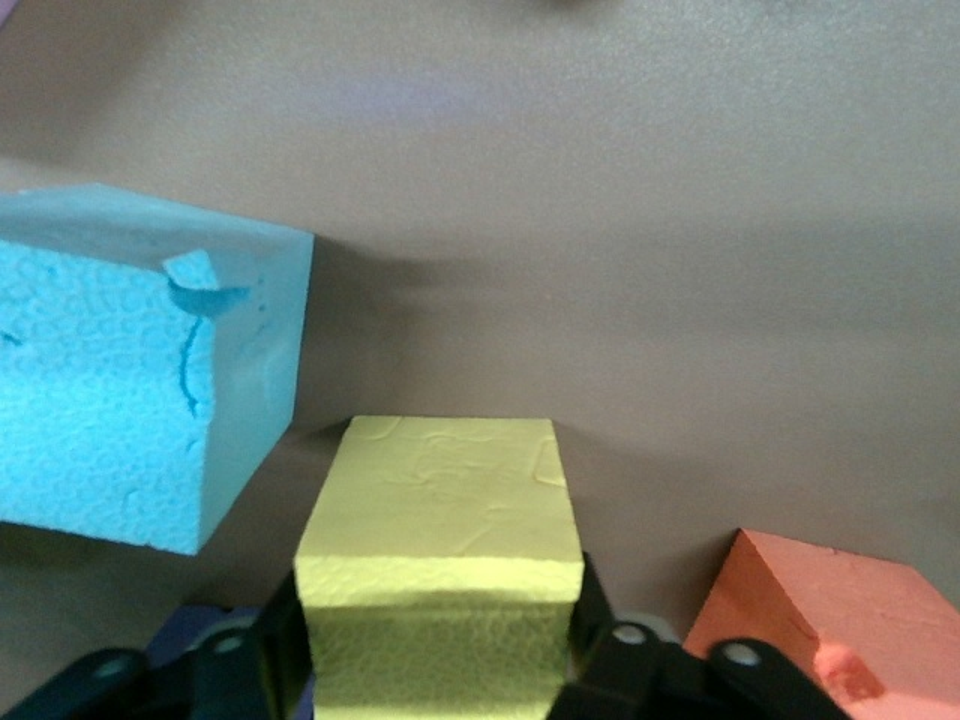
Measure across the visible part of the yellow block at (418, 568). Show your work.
Real size: about 5.8 cm
Edge pixels: (296, 568), (581, 568)
Size in the image = 581 - 296 = 285 px
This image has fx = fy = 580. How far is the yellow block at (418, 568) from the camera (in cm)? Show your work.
Depth = focal length * real size / size in the image = 580 * 5.8 / 285 = 11.8 cm
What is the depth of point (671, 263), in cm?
15.8
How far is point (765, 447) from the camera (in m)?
0.177
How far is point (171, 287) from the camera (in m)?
0.100
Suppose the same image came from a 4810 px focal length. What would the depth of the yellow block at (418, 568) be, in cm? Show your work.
Depth = focal length * real size / size in the image = 4810 * 5.8 / 285 = 97.9 cm
